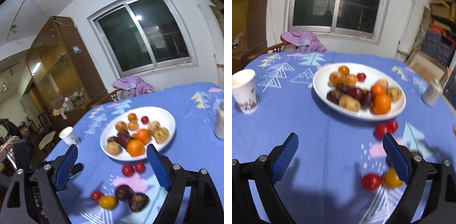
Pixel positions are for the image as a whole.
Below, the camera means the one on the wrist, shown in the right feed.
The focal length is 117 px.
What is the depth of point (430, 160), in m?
0.18
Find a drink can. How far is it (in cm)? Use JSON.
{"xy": [432, 94], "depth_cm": 31.9}
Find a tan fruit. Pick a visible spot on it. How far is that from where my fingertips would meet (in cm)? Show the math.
Where the fingertips would meet: at (339, 133), depth ≈ 13.1 cm
Tan fruit: at (349, 103), depth ≈ 22.3 cm
Forward = object depth - fingertip depth = 22.3 - 13.1 = 9.2 cm
Right of the fingertips ≈ 1.7 cm
Down from the fingertips ≈ -3.5 cm
Total distance = √(forward² + right² + down²) = √(9.2² + 1.7² + (-3.5)²) = 10.0 cm
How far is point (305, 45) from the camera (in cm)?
92.4
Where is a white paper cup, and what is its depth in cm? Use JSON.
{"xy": [243, 91], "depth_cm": 17.4}
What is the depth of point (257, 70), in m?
0.36
